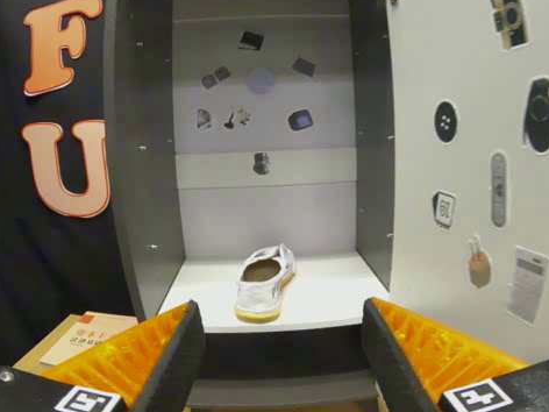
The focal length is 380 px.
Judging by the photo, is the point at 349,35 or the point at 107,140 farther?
the point at 349,35

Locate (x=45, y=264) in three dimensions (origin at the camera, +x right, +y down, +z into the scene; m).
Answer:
(-0.681, 0.230, 0.994)

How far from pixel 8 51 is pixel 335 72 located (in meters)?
0.95

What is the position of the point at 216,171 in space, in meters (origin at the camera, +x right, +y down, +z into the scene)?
(-0.107, -0.071, 0.697)

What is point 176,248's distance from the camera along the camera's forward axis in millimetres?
671

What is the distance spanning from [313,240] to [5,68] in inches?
39.91

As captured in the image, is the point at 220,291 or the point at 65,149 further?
the point at 65,149

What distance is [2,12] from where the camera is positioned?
80.4cm

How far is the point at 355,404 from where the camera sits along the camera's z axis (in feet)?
2.15

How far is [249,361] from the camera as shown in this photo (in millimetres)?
695

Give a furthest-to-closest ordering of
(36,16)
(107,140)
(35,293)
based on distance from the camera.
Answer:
(35,293), (36,16), (107,140)

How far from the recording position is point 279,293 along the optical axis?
55.6 centimetres

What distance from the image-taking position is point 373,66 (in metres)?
0.55

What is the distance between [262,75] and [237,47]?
7.7 centimetres

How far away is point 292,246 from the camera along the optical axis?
2.417ft

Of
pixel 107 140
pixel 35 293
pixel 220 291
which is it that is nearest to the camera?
pixel 107 140

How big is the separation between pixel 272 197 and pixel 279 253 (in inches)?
5.16

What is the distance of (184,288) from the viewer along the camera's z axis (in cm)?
61.1

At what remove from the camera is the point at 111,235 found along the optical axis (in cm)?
94.6

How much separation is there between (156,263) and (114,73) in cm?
32.0

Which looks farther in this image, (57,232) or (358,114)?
(57,232)

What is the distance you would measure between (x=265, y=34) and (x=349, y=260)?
50.6 centimetres

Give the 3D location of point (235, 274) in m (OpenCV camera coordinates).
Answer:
(-0.068, 0.139, 0.661)
